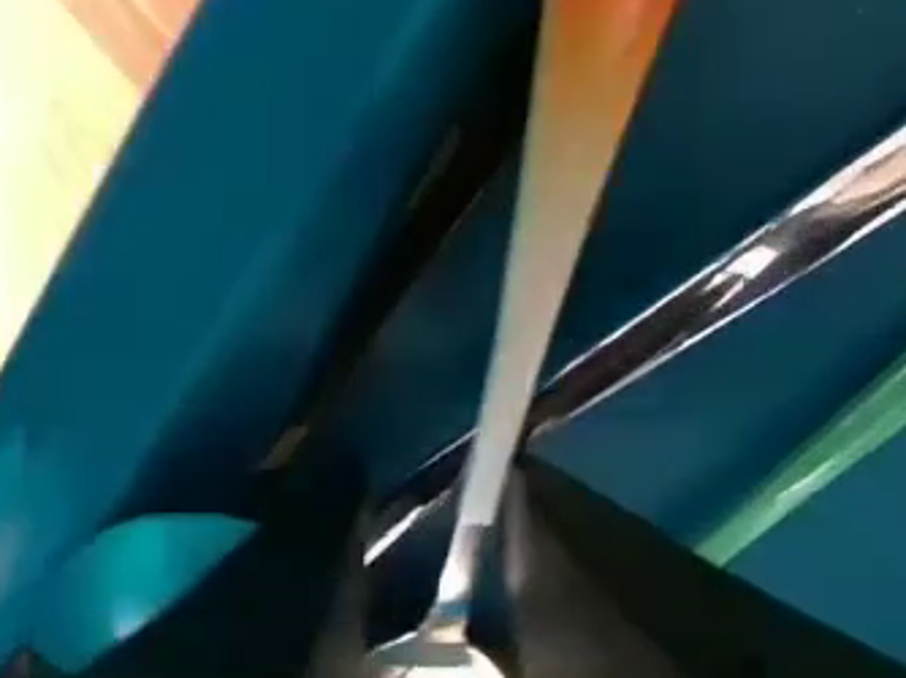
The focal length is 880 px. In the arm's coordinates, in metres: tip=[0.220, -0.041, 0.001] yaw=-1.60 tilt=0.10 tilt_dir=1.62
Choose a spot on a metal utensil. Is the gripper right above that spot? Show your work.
Metal utensil: at (896, 150)
Where the gripper would land: (442, 475)
Gap right in the picture: about 0.050 m
Gap up in the picture: about 0.041 m
Picture right, in the arm's axes = (cos(yaw), sin(yaw)) = (cos(-1.60), sin(-1.60)) = (-0.029, -1.000)
Picture up, in the arm's axes = (-sin(yaw), cos(yaw)) = (1.000, -0.029)
Move = gap right * picture right + gap up * picture up = 0.050 * (-0.029, -1.000) + 0.041 * (1.000, -0.029) = (0.040, -0.051) m
Goal = tip + move = (0.220, -0.041) + (0.040, -0.051) = (0.260, -0.092) m
Length of the move = sqrt(0.040^2 + (-0.051)^2) = 0.065 m
Lined up (within 0.02 m)? 0.065 >= 0.02, so no
